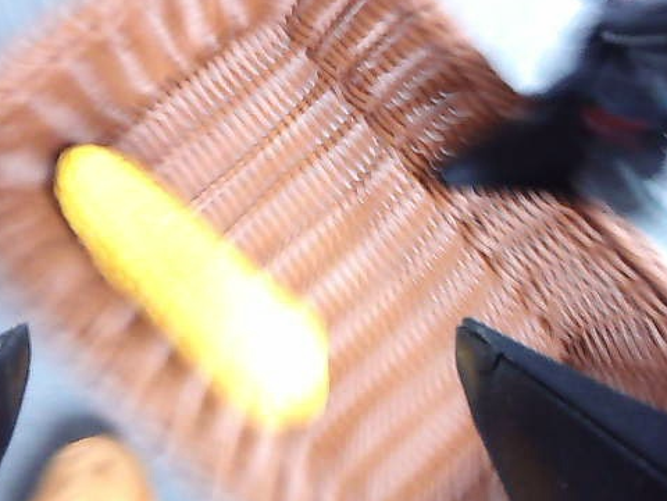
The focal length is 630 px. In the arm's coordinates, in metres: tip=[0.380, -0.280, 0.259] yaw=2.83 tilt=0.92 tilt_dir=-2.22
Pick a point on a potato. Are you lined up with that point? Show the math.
Potato: at (89, 493)
Where the gripper would land, going straight down: (80, 458)
Offset right in the image ≈ 0.006 m
Offset up in the image ≈ -0.014 m
Image right, in the arm's axes = (cos(yaw), sin(yaw)) = (cos(2.83), sin(2.83)) = (-0.952, 0.307)
Image up, in the arm's axes = (-sin(yaw), cos(yaw)) = (-0.307, -0.952)
Move = offset right × image right + offset up × image up = 0.006 × (-0.952, 0.307) + (-0.014) × (-0.307, -0.952) = (-0.001, 0.015) m
Target = tip + move = (0.380, -0.280) + (-0.001, 0.015) = (0.379, -0.265) m
Distance to move = √((-0.001)² + 0.015²) = 0.015 m
Lined up (within 0.02 m)? 0.015 < 0.02, so yes
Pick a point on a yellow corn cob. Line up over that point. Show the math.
Yellow corn cob: at (195, 284)
Where the gripper would land, going straight down: (80, 458)
Offset right in the image ≈ 0.032 m
Offset up in the image ≈ 0.067 m
Image right, in the arm's axes = (cos(yaw), sin(yaw)) = (cos(2.83), sin(2.83)) = (-0.952, 0.307)
Image up, in the arm's axes = (-sin(yaw), cos(yaw)) = (-0.307, -0.952)
Move = offset right × image right + offset up × image up = 0.032 × (-0.952, 0.307) + 0.067 × (-0.307, -0.952) = (-0.051, -0.054) m
Target = tip + move = (0.380, -0.280) + (-0.051, -0.054) = (0.329, -0.334) m
Distance to move = √((-0.051)² + (-0.054)²) = 0.074 m
Lined up already (within 0.02 m)? 0.074 ≥ 0.02, so no
